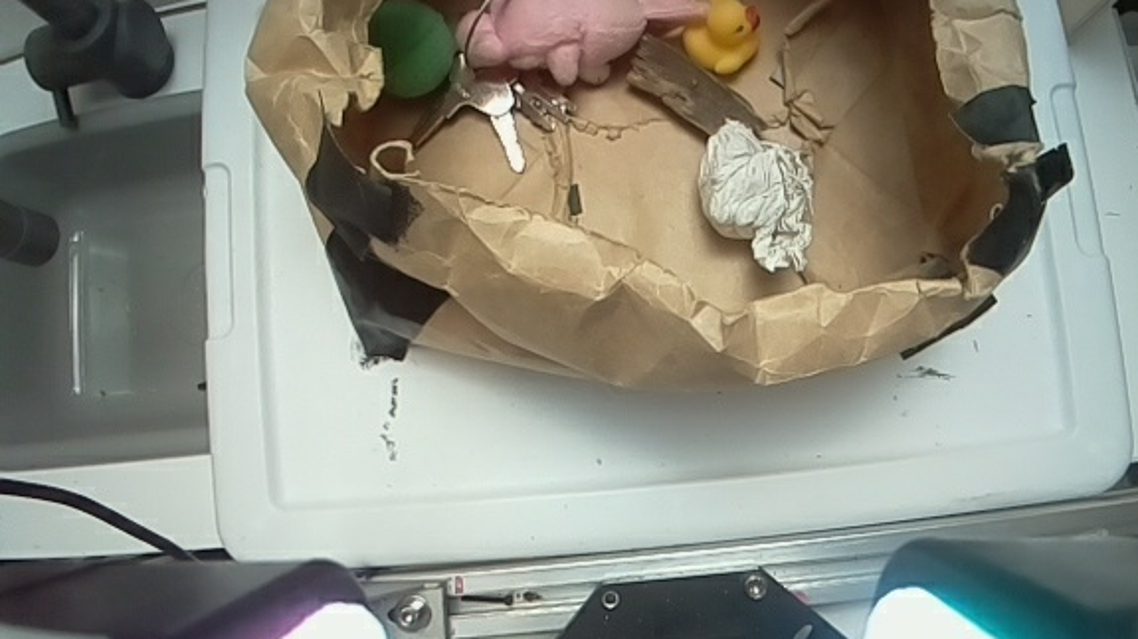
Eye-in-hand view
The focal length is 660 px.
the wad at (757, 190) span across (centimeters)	4.5
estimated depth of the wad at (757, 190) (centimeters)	25.9
